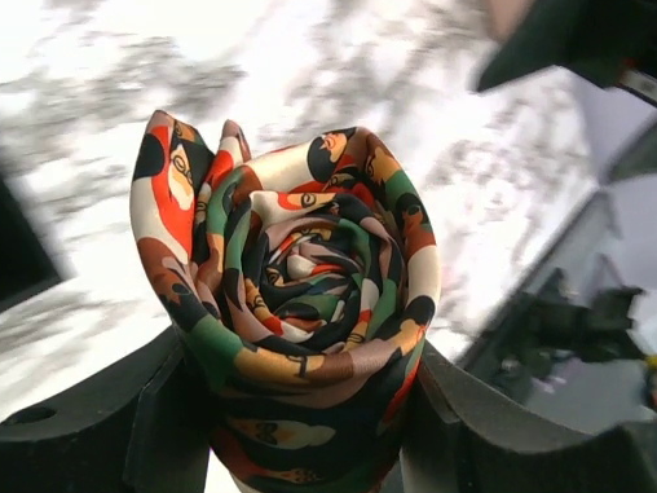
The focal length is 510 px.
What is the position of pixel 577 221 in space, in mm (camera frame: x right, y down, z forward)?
(392, -38, 790)

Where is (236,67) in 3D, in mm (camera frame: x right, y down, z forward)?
(-71, -137, 397)

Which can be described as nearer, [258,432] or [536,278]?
[258,432]

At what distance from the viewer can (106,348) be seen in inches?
13.12

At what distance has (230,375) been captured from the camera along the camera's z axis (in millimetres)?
84

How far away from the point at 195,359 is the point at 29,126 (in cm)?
28.2

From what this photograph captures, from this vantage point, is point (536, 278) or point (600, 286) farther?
point (600, 286)

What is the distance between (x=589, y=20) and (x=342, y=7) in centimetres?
23.4

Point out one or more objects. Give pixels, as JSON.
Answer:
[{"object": "rolled tie", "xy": [287, 322]}]

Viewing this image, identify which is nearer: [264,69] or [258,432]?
[258,432]

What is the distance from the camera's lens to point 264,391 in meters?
0.085

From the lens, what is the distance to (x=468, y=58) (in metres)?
0.596

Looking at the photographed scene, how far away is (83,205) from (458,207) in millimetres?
404

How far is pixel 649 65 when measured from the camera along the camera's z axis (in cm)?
29.4

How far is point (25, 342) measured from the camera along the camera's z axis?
303mm

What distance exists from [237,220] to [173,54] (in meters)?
0.300

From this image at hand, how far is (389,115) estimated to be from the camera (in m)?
0.509

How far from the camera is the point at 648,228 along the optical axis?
2.747ft
